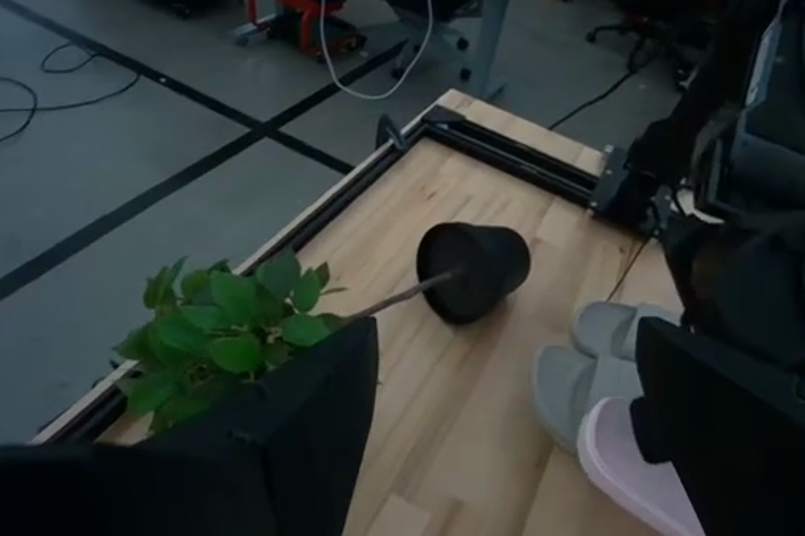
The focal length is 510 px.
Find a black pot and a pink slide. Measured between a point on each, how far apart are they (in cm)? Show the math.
Black pot: pixel (483, 252), depth: about 57.2 cm
Pink slide: pixel (612, 441), depth: about 39.9 cm
Gap across the image: about 17.8 cm
Depth gap = 57.2 - 39.9 = 17.3 cm
Distance = sqrt(gap across the image^2 + depth gap^2) = sqrt(17.8^2 + 17.3^2) = 24.8 cm
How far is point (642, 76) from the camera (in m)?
3.45
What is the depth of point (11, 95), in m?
2.01
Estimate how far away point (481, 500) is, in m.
0.49
